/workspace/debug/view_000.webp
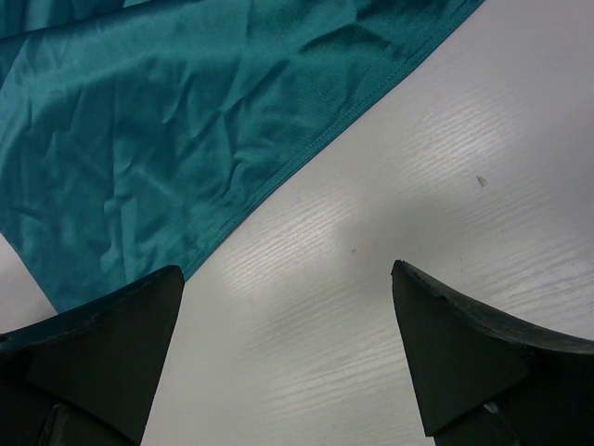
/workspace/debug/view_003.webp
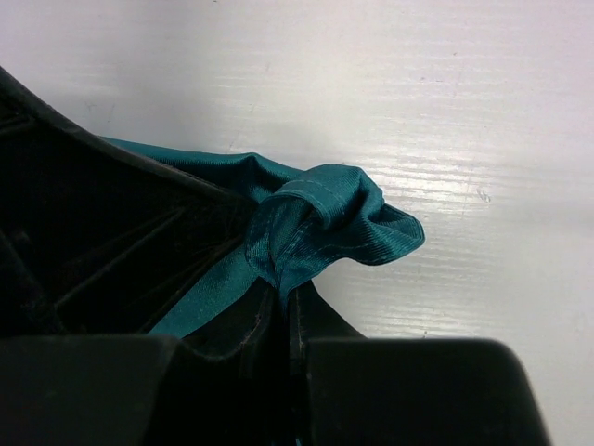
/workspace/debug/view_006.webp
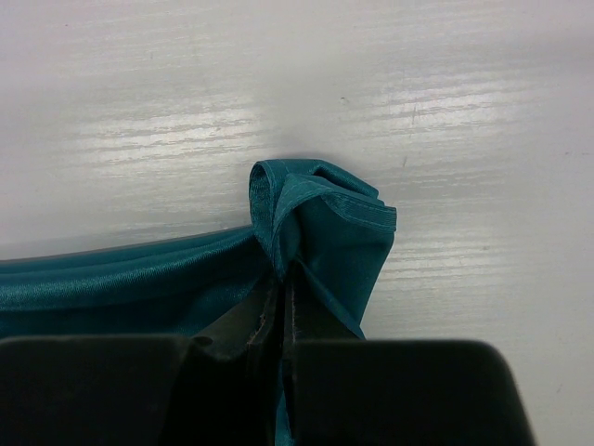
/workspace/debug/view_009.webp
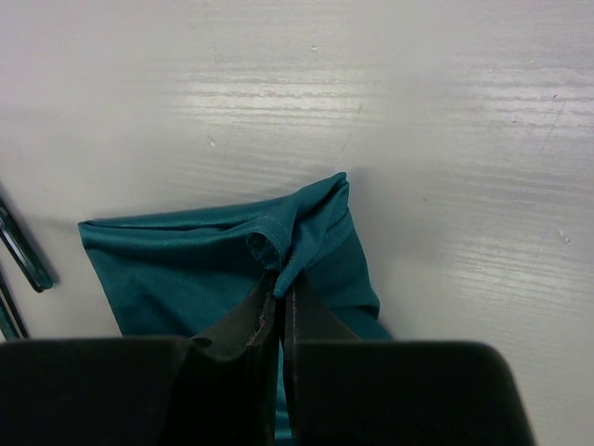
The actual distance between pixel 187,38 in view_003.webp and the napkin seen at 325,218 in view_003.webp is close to 10.4 cm.
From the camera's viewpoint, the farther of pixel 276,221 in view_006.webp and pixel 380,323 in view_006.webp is pixel 380,323 in view_006.webp.
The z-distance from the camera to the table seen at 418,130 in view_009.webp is 16.4 cm.
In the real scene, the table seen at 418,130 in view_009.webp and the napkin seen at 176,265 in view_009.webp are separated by 14.1 cm, point to point.
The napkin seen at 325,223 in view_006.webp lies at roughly 13.8 cm from the camera.
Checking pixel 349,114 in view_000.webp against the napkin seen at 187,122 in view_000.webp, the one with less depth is pixel 349,114 in view_000.webp.
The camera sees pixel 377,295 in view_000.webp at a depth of 25.1 cm.
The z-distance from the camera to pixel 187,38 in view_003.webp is 15.3 cm.
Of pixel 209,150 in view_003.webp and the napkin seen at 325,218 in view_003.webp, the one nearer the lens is the napkin seen at 325,218 in view_003.webp.
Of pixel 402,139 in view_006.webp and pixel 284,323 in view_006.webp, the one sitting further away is pixel 402,139 in view_006.webp.
